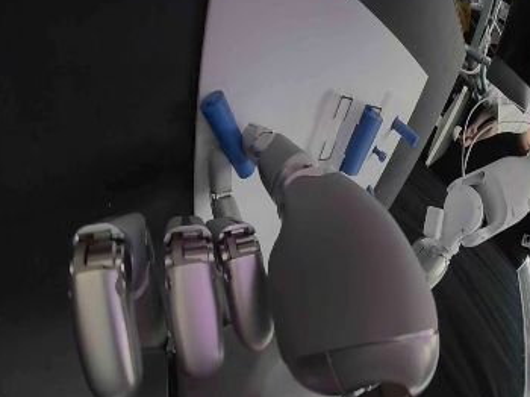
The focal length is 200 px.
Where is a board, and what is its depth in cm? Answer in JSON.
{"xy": [315, 32], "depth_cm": 12.4}
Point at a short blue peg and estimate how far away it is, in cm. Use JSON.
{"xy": [227, 131], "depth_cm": 11.5}
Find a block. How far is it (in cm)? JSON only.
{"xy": [361, 141], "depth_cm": 19.2}
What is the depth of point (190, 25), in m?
0.080
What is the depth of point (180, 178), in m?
0.126
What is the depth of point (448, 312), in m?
0.958
